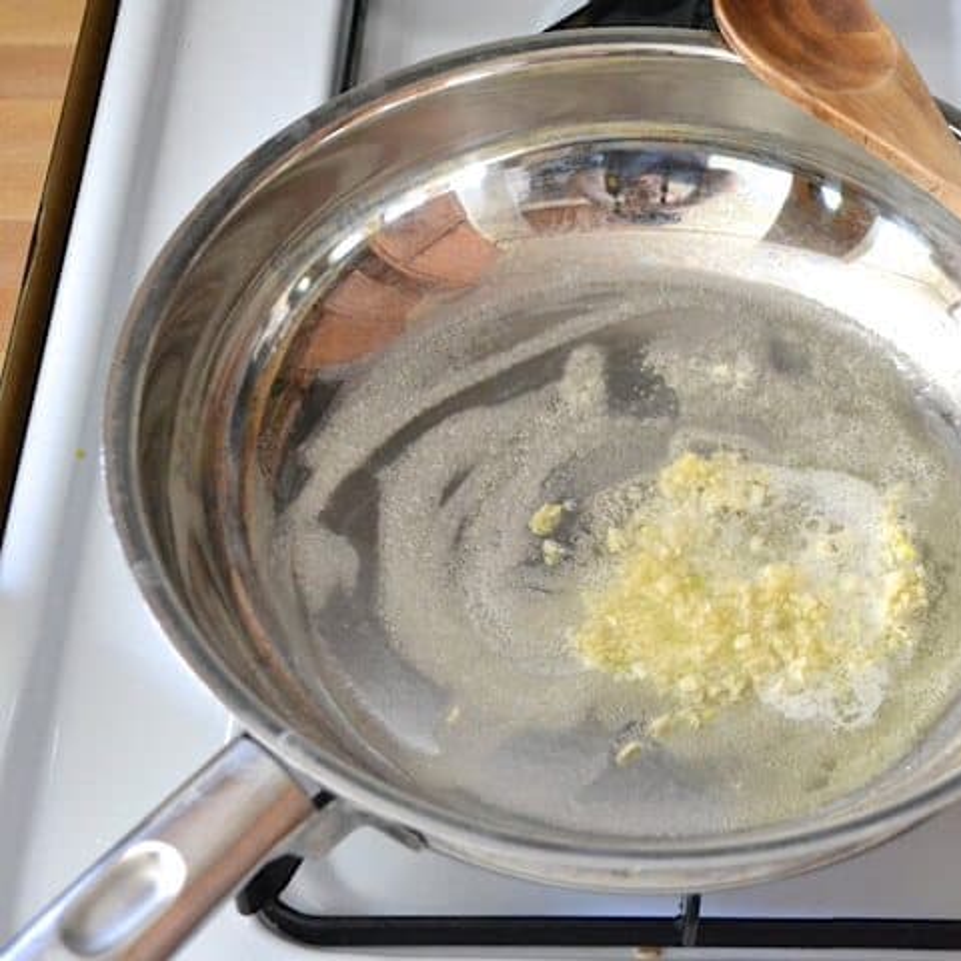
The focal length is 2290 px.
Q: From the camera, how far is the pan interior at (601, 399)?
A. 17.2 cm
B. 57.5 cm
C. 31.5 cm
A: B.
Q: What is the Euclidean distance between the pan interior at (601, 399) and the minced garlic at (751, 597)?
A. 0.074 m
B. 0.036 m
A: A.
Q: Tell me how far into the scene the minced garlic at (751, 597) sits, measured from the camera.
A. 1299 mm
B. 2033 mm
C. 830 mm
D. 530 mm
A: D.
